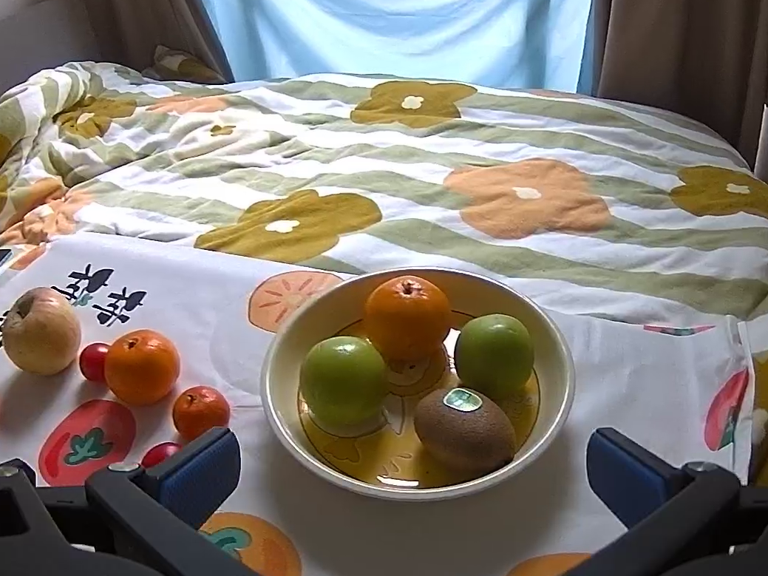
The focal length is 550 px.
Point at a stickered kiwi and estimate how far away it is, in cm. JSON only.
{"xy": [465, 427], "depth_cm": 29.7}
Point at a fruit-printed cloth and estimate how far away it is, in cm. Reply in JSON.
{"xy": [476, 537], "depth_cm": 29.0}
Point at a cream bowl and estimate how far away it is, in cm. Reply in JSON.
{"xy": [561, 381], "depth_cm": 33.9}
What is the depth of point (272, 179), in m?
1.037
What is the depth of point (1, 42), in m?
1.155
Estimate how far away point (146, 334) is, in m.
0.369
